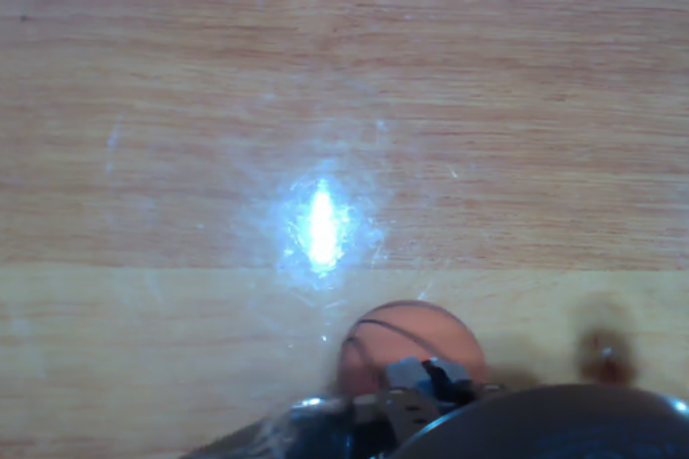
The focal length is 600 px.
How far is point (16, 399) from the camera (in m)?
0.281
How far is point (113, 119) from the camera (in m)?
0.292
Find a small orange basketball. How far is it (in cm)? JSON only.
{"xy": [409, 327], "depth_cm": 27.3}
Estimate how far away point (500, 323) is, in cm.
28.0
